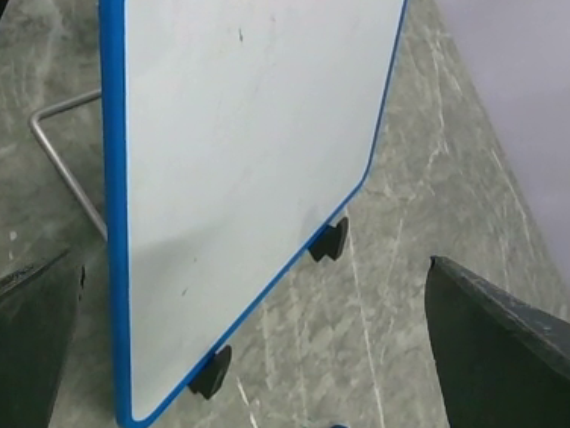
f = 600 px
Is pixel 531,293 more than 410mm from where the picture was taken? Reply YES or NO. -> YES
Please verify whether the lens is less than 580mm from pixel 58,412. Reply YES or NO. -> YES
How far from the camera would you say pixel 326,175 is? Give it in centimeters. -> 38.8cm
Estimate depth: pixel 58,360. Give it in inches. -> 5.3in
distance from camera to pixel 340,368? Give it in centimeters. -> 41.5cm
